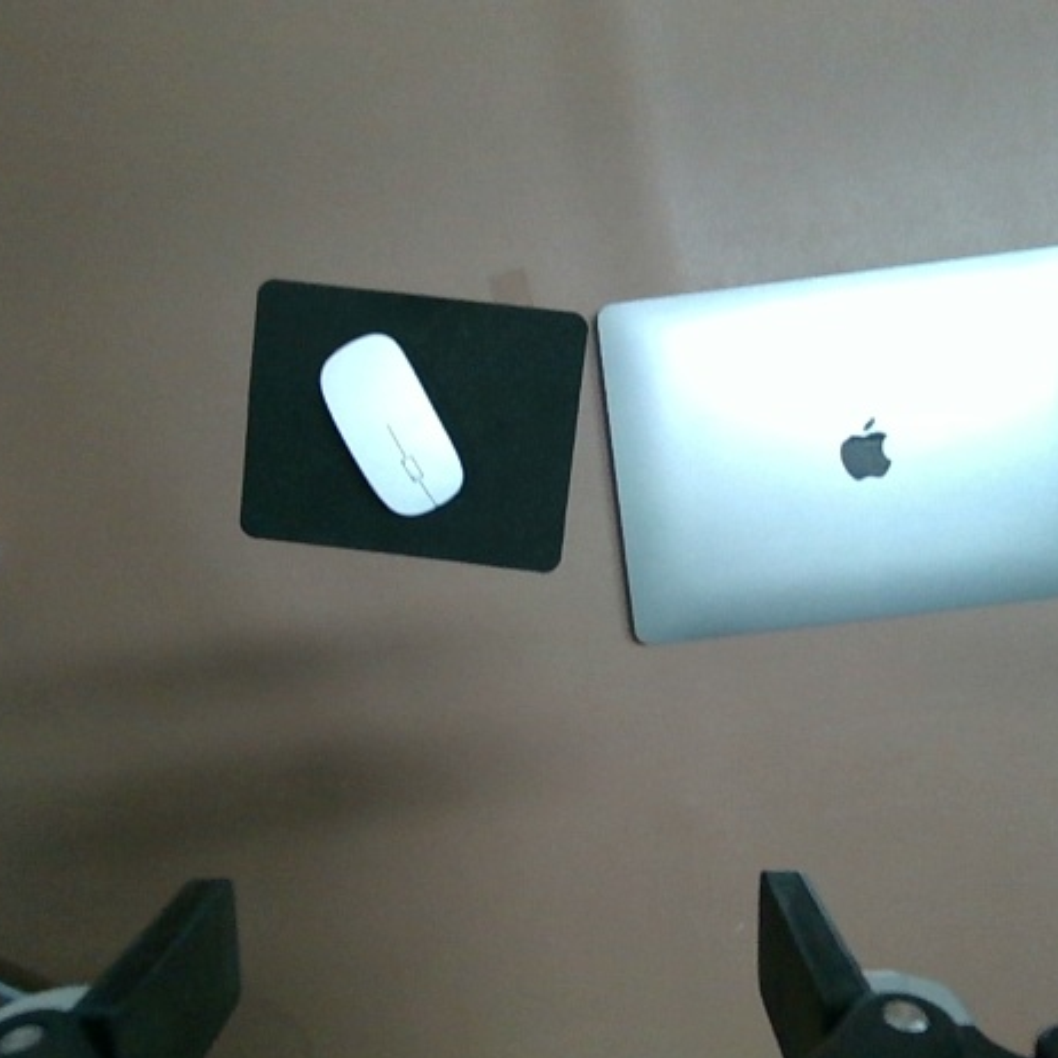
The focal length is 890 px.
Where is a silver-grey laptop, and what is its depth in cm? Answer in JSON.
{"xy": [869, 445], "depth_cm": 54.0}
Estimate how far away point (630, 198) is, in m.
0.53
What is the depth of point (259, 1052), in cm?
60.7
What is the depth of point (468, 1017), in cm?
59.9
